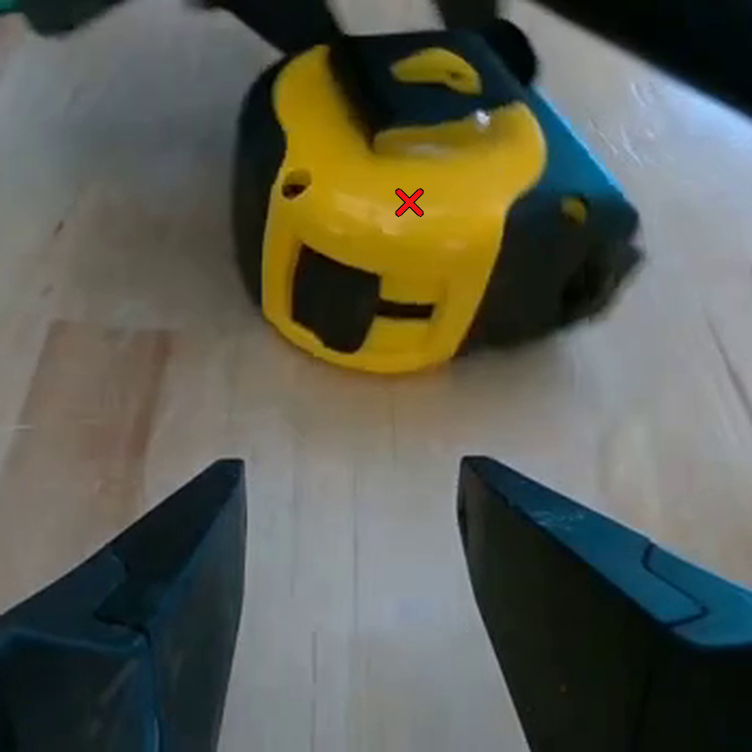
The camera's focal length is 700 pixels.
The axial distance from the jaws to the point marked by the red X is 49 mm.
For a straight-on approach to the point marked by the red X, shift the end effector 13 mm to the right and 37 mm up.
